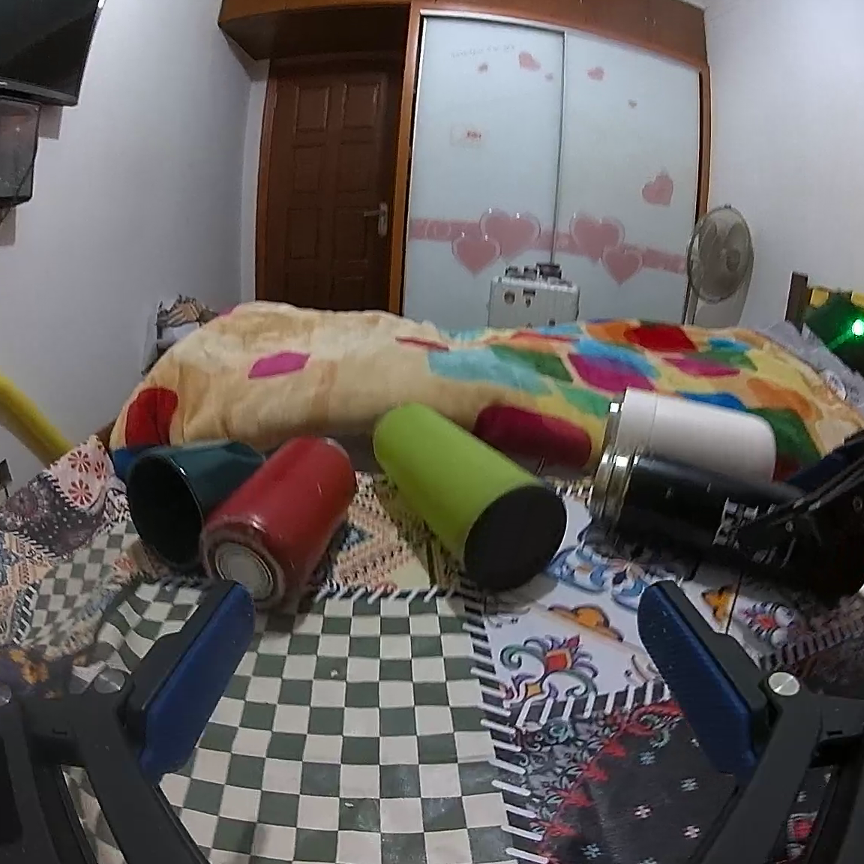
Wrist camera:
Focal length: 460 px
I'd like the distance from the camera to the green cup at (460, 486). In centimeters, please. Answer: Approx. 25.1 cm.
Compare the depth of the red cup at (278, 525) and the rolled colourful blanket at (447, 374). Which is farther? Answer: The rolled colourful blanket.
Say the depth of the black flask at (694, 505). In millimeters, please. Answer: Approx. 255 mm.
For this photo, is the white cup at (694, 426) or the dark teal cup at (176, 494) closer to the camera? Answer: The dark teal cup.
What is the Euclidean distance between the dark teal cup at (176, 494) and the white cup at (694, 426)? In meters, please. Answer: Approx. 0.365 m.
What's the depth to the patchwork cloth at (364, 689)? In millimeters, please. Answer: Approx. 181 mm.
